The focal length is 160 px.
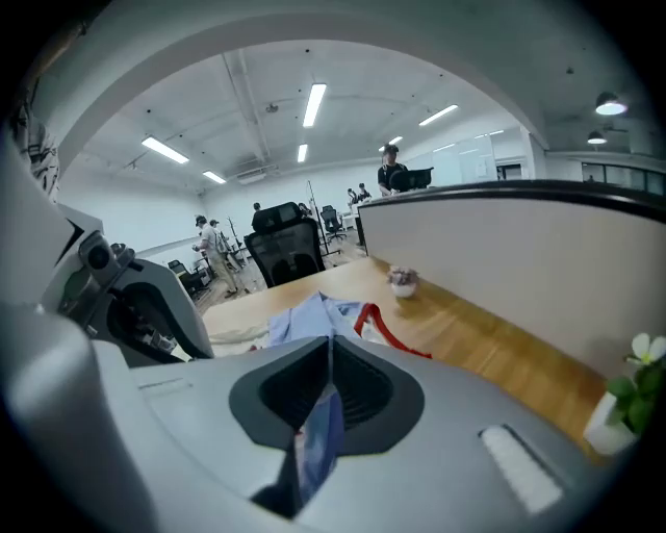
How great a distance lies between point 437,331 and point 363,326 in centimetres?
15.2

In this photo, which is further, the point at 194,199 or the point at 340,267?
the point at 194,199

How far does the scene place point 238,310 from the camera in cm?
52.3

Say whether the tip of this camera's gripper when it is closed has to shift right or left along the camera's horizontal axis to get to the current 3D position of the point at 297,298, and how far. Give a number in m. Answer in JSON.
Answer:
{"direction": "left", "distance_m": 0.119}

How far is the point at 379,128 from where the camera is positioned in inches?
169.49

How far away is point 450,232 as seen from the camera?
31.4 centimetres

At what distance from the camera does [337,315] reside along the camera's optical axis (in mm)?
368

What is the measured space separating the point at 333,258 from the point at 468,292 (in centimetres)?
306.7

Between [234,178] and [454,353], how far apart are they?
254.08 inches

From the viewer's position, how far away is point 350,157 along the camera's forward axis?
5463 mm

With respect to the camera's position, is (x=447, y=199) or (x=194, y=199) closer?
(x=447, y=199)

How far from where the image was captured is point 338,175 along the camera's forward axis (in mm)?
5578

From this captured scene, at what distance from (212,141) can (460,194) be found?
4.791m

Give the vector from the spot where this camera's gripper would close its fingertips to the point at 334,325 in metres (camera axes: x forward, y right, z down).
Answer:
(0.235, 0.010, 0.095)

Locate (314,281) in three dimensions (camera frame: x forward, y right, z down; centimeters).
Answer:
(63.0, -7.5, 8.7)

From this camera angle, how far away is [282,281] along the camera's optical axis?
107.2 centimetres

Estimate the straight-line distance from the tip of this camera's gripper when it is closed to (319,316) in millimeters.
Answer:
277

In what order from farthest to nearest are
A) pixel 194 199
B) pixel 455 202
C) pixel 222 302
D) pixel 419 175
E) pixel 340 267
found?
pixel 194 199 → pixel 222 302 → pixel 419 175 → pixel 340 267 → pixel 455 202

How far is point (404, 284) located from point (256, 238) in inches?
39.29

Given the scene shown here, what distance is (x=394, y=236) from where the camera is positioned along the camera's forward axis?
53.1 cm

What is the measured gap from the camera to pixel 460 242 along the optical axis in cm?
29.3

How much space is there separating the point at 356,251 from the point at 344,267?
9.285ft

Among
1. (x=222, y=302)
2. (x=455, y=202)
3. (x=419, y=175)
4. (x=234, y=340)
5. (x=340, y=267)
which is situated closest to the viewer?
(x=455, y=202)

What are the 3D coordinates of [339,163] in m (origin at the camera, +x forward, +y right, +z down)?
(5.544, 0.250, -3.719)

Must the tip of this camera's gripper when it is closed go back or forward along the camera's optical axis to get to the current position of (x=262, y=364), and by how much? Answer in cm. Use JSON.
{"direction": "back", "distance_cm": 5.0}

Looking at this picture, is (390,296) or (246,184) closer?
(390,296)

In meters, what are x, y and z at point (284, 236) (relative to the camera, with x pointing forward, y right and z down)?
(1.096, -0.349, -0.167)
